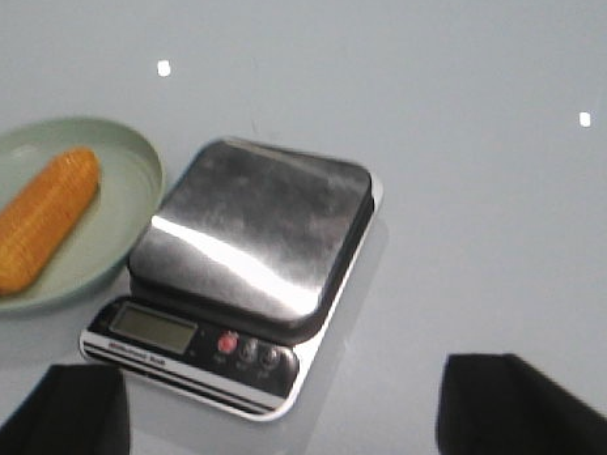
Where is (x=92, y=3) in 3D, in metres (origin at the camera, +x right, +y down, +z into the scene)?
(-0.249, -0.264, 0.753)

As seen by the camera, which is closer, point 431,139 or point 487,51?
point 431,139

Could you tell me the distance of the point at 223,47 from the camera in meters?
0.661

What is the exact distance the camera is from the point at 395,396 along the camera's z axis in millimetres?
377

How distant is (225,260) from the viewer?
41.0 cm

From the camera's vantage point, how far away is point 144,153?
20.57 inches

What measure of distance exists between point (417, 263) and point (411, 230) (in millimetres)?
31

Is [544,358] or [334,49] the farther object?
[334,49]

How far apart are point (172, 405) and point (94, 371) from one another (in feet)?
0.963

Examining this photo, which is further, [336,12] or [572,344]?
[336,12]

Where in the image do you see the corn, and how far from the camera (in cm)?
(35, 220), 44.8 cm

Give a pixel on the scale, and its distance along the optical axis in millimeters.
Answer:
[251,230], 426 millimeters

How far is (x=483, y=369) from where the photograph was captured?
0.347 ft

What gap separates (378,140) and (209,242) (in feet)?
0.618

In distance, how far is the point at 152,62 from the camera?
655mm

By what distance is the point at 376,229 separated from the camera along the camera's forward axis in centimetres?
46.9

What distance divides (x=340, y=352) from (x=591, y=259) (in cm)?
17.8

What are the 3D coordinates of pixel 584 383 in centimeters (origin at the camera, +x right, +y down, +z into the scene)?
(15.8, 8.9, 37.7)

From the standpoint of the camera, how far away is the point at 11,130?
1.786ft
